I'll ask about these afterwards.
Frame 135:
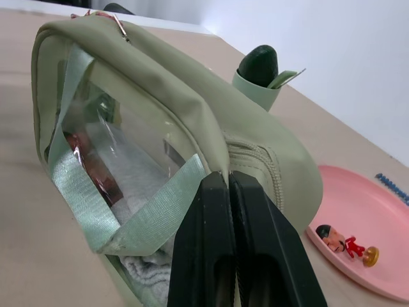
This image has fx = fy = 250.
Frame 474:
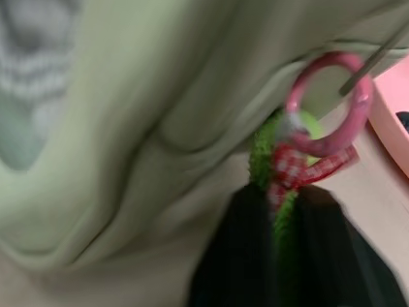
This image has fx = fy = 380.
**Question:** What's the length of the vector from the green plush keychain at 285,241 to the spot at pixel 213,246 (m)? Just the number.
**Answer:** 0.016

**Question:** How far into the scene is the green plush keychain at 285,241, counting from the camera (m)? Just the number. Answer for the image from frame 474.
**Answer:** 0.077

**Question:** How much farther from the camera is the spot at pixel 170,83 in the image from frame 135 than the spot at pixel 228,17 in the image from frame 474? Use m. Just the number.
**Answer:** 0.061

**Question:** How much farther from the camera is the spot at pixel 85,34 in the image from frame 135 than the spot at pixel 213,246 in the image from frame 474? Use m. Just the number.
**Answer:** 0.092

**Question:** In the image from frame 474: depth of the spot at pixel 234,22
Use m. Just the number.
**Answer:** 0.070

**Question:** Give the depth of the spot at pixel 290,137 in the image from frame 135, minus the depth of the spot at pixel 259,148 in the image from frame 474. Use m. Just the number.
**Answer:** 0.054

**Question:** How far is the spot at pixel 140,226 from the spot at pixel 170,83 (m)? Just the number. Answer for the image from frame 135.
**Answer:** 0.076

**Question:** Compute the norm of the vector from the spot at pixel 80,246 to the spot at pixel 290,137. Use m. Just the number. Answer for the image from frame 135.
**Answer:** 0.190

